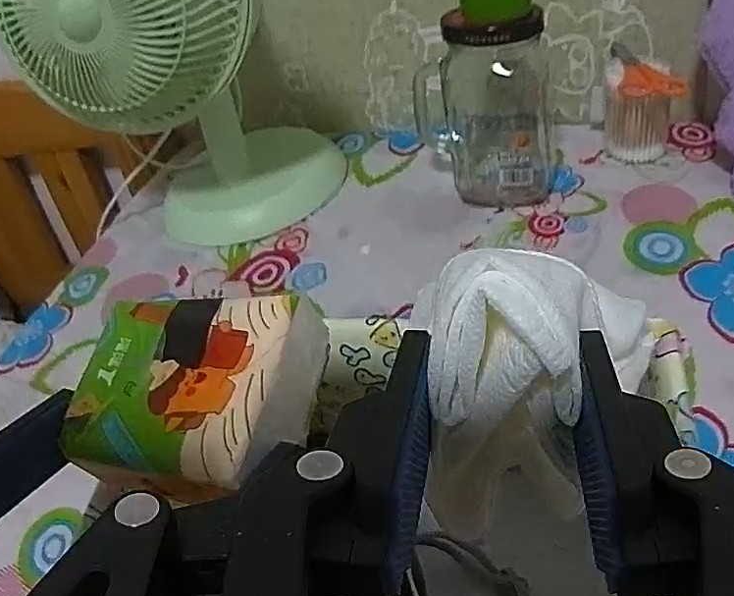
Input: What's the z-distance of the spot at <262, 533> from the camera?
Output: About 7 cm.
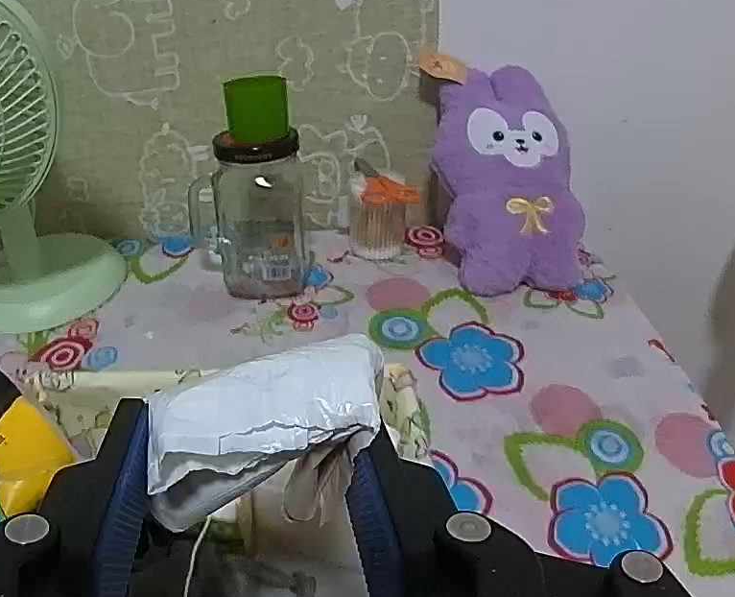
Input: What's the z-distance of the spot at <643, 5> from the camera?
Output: About 55 cm.
